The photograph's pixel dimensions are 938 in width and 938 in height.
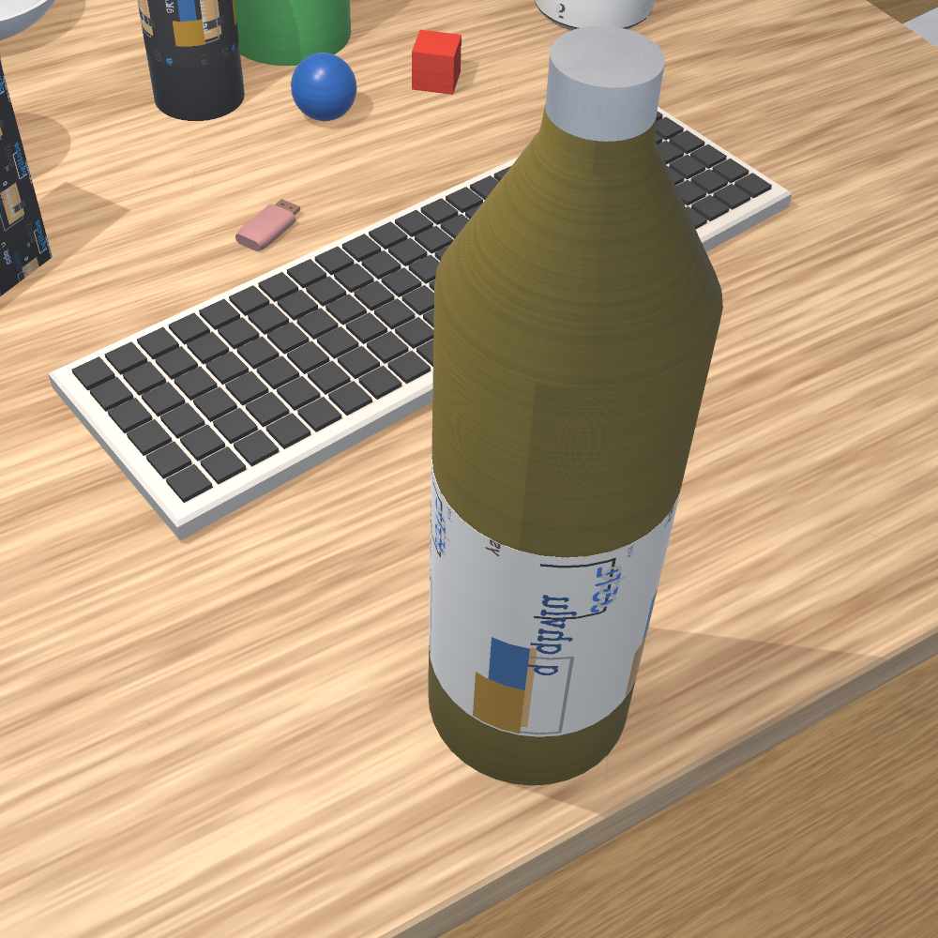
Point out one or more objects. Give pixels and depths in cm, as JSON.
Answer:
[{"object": "cube", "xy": [436, 62], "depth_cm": 86.6}, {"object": "plug", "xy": [267, 225], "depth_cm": 76.8}]

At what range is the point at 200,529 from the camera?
0.622 meters

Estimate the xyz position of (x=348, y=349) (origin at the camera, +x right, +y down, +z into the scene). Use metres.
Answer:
(-0.064, -0.064, 0.689)

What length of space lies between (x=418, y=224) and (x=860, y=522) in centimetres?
30.4

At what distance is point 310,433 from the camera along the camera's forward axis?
0.650 m

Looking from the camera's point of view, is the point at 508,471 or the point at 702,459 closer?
the point at 508,471

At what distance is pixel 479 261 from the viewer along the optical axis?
372mm

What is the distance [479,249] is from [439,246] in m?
0.381

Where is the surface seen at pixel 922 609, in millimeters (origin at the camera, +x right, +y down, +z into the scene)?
(212, 66, 607)

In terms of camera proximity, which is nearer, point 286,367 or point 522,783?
point 522,783

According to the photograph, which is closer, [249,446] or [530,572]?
[530,572]

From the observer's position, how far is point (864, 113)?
0.884m

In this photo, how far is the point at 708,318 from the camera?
38.1cm

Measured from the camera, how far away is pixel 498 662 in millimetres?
478

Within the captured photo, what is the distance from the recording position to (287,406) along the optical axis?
66.2cm

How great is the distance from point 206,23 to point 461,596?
495 millimetres

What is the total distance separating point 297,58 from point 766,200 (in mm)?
340

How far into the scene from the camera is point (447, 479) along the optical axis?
430 millimetres
